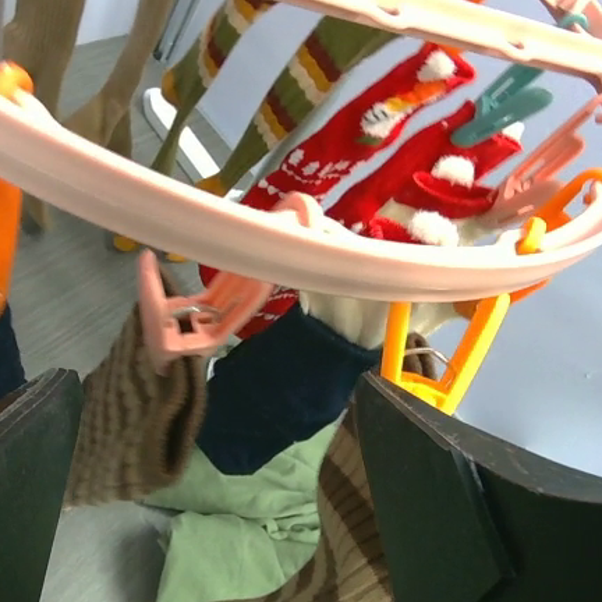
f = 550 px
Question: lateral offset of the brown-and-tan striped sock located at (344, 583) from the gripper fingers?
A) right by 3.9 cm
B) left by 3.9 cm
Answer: A) right by 3.9 cm

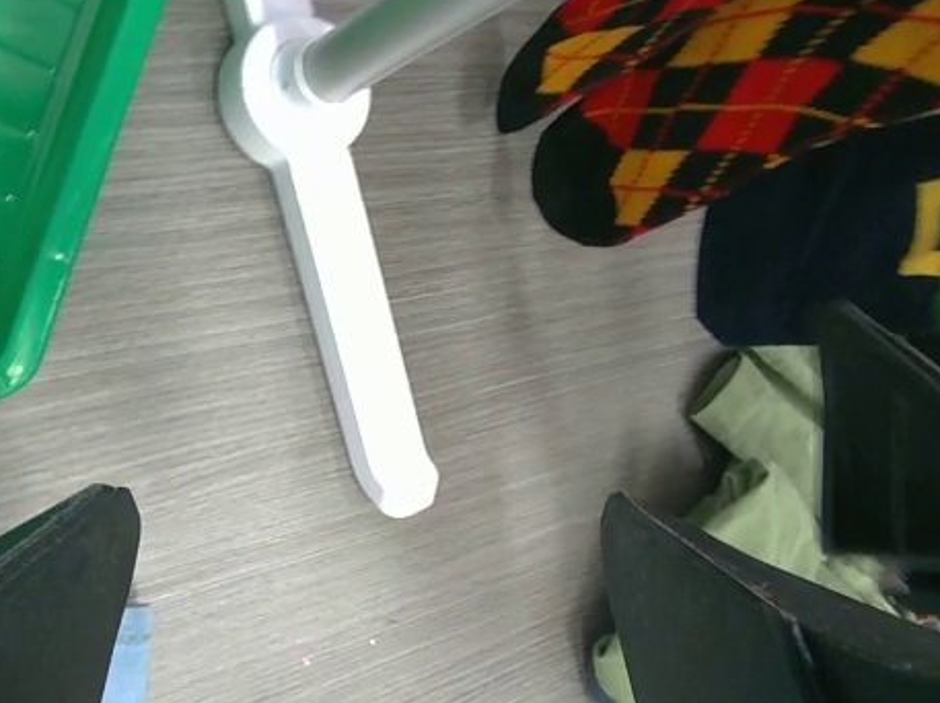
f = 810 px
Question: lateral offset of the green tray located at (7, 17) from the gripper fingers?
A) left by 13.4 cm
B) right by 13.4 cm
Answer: A) left by 13.4 cm

